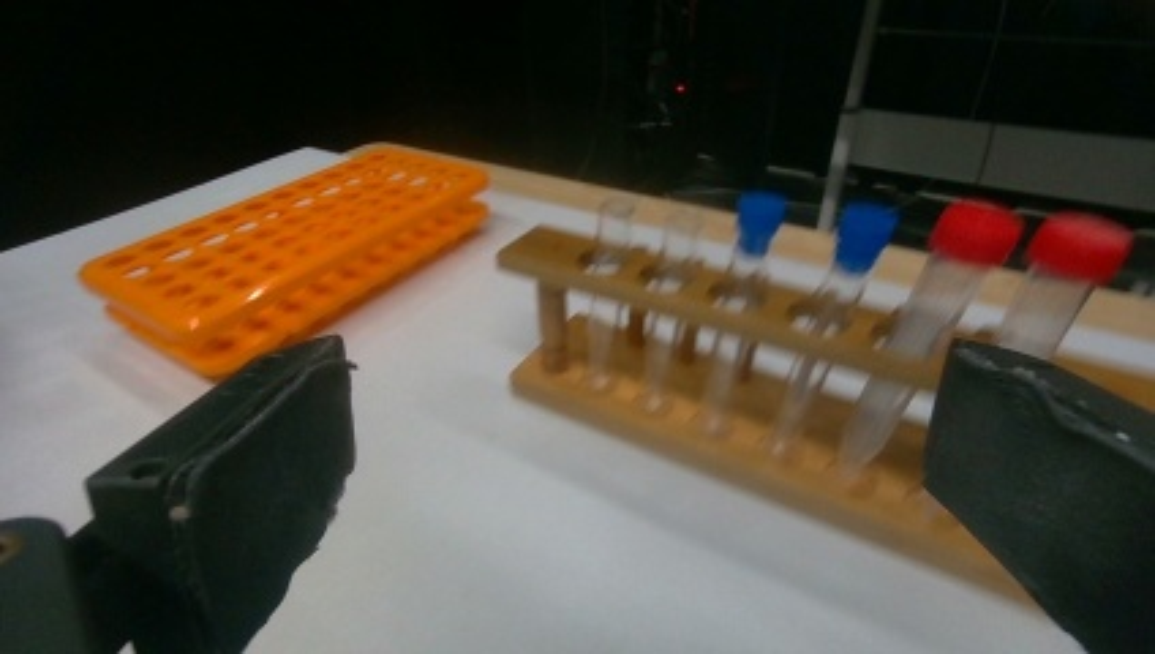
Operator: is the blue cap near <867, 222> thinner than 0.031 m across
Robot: yes
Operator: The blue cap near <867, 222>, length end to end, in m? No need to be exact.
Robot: 0.02 m
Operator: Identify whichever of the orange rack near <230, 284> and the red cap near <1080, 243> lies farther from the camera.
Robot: the orange rack
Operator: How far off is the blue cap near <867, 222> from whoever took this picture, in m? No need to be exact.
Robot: 0.19 m
